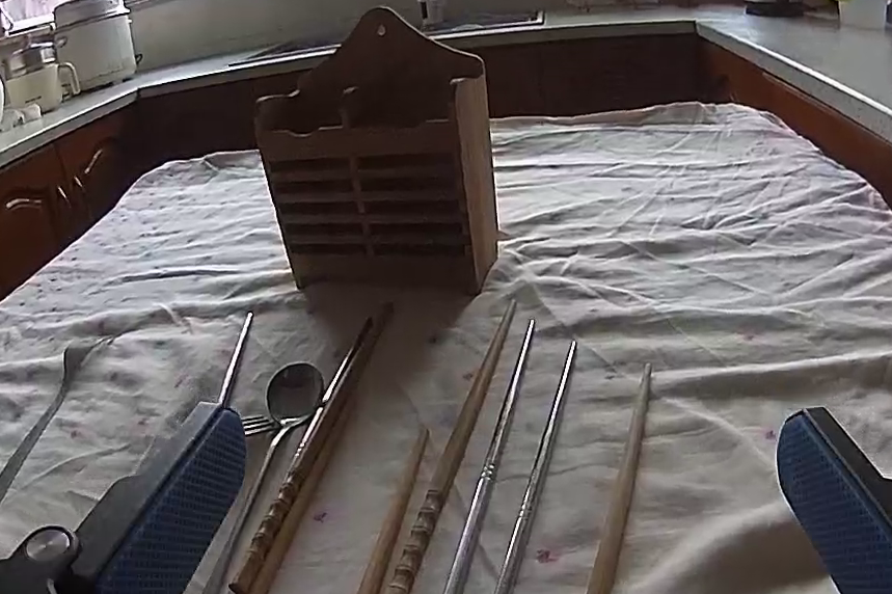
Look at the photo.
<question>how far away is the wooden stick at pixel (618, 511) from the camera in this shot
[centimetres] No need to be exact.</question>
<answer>23 centimetres</answer>
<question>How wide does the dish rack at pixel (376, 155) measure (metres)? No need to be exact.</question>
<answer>0.16 metres</answer>
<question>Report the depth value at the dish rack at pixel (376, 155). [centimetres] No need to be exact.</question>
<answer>40 centimetres</answer>
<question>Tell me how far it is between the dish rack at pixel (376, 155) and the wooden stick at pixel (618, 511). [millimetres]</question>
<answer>259 millimetres</answer>
